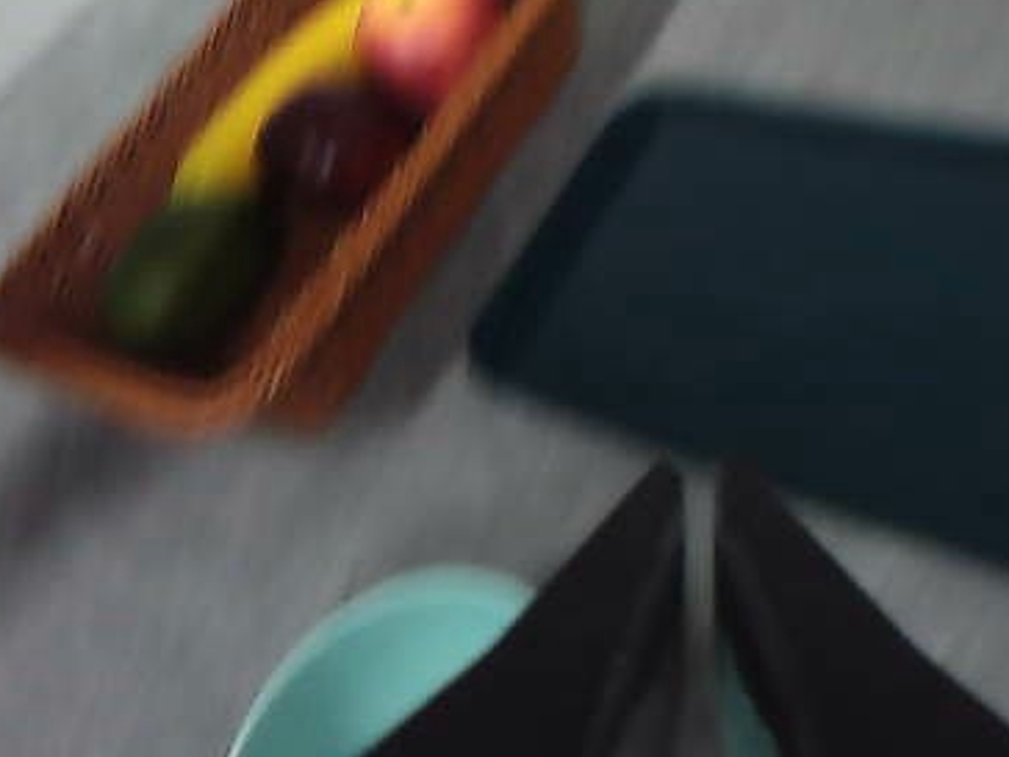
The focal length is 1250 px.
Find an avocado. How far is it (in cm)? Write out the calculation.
Position in the image: (192, 273)
Edges: (134, 354), (243, 201)
Size in pixels = √((243 − 134)² + (354 − 201)²) = 188 px
Real size ≈ 7.9 cm
Distance from the camera = focal length × real size ÷ size in pixels = 1250 × 7.9 ÷ 188 = 52.5 cm
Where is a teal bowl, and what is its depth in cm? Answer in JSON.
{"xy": [358, 675], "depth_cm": 38.1}
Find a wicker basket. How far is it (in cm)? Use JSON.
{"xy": [353, 273], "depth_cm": 47.3}
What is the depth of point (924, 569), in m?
0.383
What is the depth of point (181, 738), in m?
0.443
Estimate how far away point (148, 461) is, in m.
0.536
